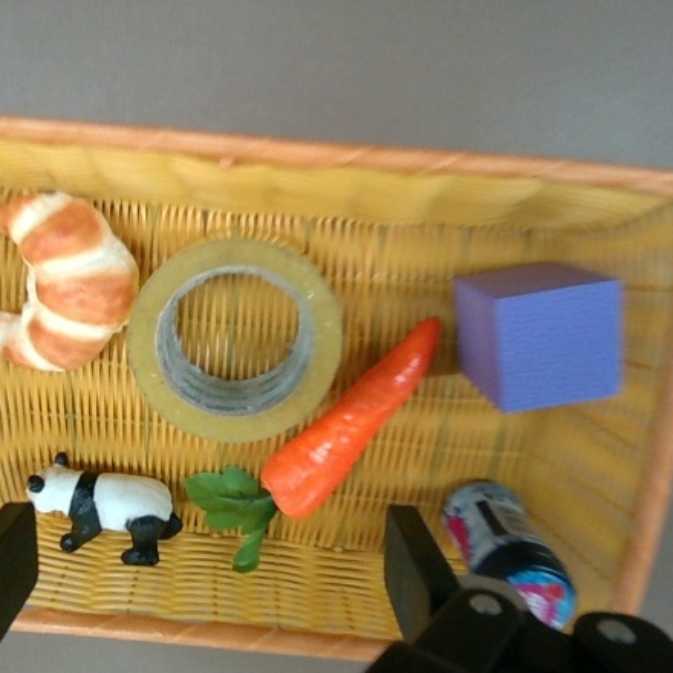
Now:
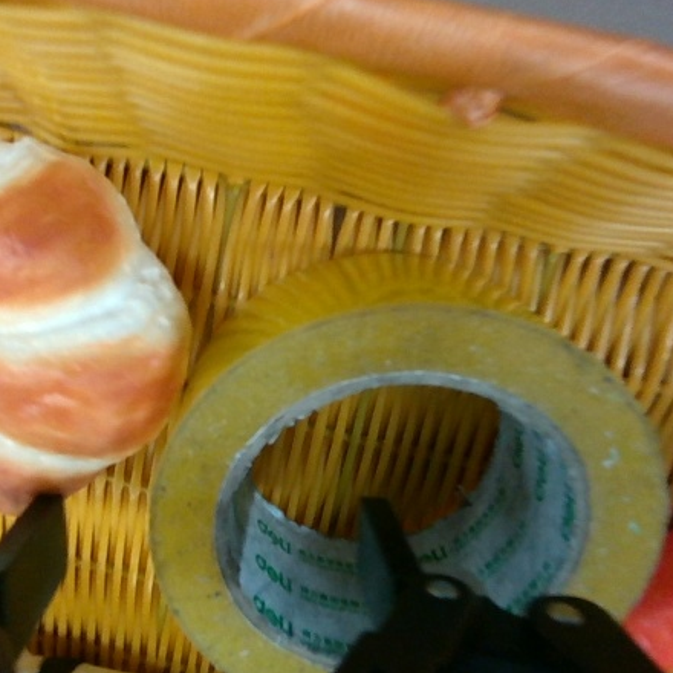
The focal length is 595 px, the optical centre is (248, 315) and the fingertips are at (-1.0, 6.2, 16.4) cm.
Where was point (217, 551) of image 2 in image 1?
[159, 361]
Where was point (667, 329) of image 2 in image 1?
[367, 250]
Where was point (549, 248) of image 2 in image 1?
[303, 218]
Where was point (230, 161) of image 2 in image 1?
[149, 196]
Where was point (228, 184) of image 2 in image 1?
[151, 206]
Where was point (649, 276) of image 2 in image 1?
[352, 226]
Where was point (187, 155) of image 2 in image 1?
[130, 196]
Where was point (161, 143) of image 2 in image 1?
[117, 192]
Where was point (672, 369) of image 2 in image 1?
[374, 269]
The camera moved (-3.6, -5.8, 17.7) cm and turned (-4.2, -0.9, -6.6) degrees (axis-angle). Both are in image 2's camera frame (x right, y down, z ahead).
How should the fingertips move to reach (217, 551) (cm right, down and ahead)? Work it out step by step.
Match in image 1: (159, 361)
Lens distortion: small
Corrected for the turn = (159, 361) rotated by (4.2, 0.9, 6.6) degrees = (167, 307)
Parallax in y = 307 − 551 = -244 px
Pixels from centre = 307 − 315 = -8 px
Depth = (focal length × move down − pixels from centre × move ahead) ÷ parallax = (595 × (-5.8) − (-8) × 17.7) ÷ (-244) = (-3451 − (-141.6)) ÷ (-244) = -3309.4 ÷ (-244) = 13.6 cm
Right of the camera = (x − centre x) × depth ÷ focal length = (217 − 248) × 13.6 ÷ 595 = -0.7 cm
Down from the camera = (y − centre y) × depth ÷ focal length = (551 − 315) × 13.6 ÷ 595 = 5.4 cm
From the fingertips = (right, down, depth) − fingertips = (-0.7, 5.4, 13.6) − (-1.0, 6.2, 16.4) = (0.3, -0.8, -2.8) cm
Would closing now pinch that exact spot? maybe
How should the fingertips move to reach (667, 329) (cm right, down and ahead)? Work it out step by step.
Match in image 1: (367, 250)
Lens distortion: small
Corrected for the turn = (367, 250) rotated by (4.2, 0.9, 6.6) degrees = (387, 220)
Parallax in x = 387 − 667 = -280 px
Pixels from centre = 387 − 248 = 139 px
Depth = (focal length × move right − pixels from centre × move ahead) ÷ parallax = (595 × (-3.6) − 139 × 17.7) ÷ (-280) = (-2142 − 2460.3) ÷ (-280) = -4602.3 ÷ (-280) = 16.4 cm
Right of the camera ≈ 11.7 cm
Down from the camera ≈ 0.4 cm
From the fingertips = (right, down, depth) − fingertips = (11.7, 0.4, 16.4) − (-1.0, 6.2, 16.4) = (12.7, -5.8, 0.0) cm
Would closing now pinch that exact spot? no
